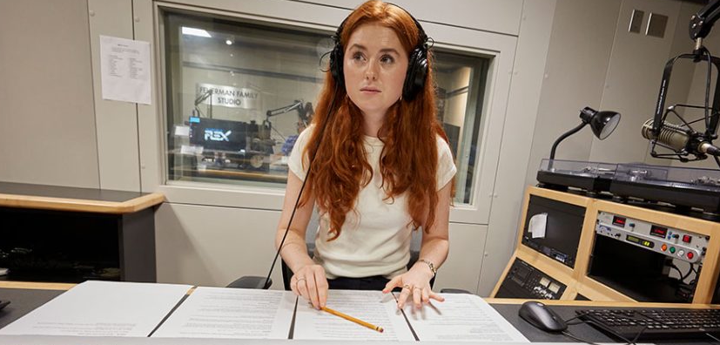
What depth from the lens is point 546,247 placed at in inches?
52.0

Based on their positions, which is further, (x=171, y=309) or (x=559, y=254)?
(x=559, y=254)

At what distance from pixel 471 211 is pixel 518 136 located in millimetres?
499

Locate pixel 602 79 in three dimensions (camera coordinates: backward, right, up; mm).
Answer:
(-1695, 1399, 529)

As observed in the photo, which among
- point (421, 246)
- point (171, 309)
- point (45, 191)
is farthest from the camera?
point (45, 191)

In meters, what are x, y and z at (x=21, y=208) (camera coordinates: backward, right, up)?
(-1.33, -1.34, -0.15)

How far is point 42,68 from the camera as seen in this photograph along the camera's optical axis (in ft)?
5.33

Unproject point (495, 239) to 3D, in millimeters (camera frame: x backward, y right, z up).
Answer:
(-1755, 818, -399)

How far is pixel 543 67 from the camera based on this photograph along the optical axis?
1.66 m

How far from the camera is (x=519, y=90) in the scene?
65.6 inches

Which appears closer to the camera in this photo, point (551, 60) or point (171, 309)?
point (171, 309)

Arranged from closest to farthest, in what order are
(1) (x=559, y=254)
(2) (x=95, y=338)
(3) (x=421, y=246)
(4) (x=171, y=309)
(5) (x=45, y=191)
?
1. (2) (x=95, y=338)
2. (4) (x=171, y=309)
3. (3) (x=421, y=246)
4. (1) (x=559, y=254)
5. (5) (x=45, y=191)

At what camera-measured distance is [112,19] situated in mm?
1584

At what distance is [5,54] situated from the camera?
63.1 inches

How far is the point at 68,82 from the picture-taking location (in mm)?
1635

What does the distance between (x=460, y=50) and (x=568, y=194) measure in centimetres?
94

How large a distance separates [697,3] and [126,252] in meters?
3.26

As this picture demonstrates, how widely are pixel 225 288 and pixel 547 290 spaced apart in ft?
4.08

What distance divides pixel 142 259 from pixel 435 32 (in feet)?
6.13

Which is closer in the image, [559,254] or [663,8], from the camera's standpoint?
[559,254]

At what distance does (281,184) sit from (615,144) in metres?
2.00

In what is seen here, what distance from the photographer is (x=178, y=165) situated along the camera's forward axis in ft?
5.87

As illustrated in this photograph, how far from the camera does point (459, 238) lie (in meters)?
1.75
